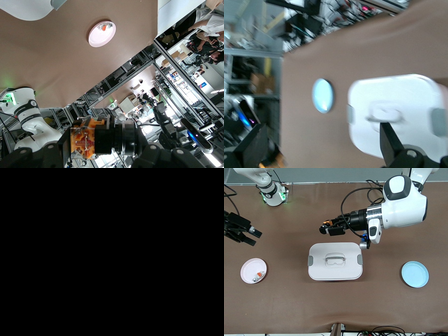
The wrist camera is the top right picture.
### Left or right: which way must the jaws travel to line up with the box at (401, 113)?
right

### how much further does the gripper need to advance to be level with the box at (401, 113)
roughly 355mm

